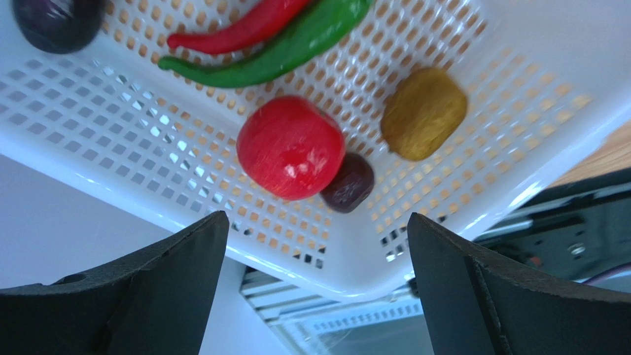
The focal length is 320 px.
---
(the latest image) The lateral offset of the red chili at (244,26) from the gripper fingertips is 5.1 cm to the left.
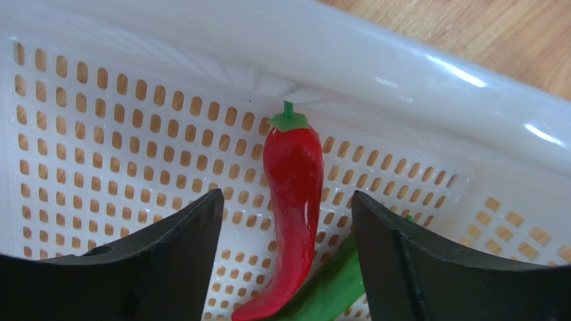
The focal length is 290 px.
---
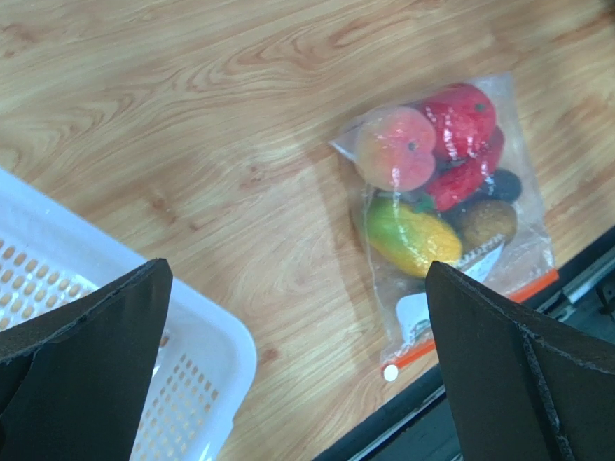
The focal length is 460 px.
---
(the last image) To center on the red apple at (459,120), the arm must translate right.
